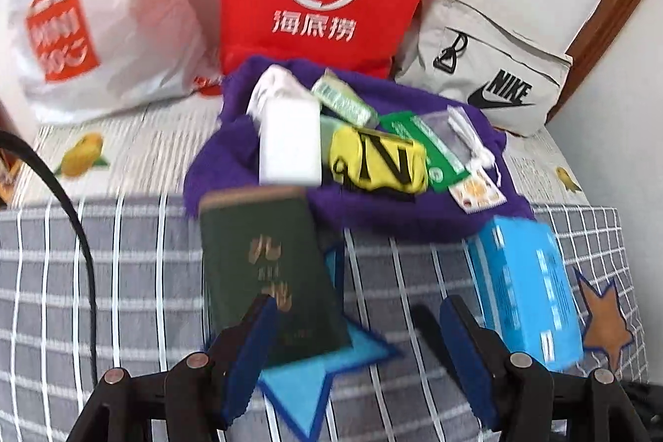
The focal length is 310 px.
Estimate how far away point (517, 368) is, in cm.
6.9
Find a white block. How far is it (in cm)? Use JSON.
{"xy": [289, 144], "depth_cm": 24.6}
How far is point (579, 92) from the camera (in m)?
0.555
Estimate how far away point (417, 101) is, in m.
0.388
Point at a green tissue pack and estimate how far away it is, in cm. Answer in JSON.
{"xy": [343, 103], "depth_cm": 30.5}
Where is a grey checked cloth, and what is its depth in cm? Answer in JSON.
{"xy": [114, 273], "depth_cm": 18.7}
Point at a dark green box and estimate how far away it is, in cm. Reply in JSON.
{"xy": [270, 269], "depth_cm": 17.8}
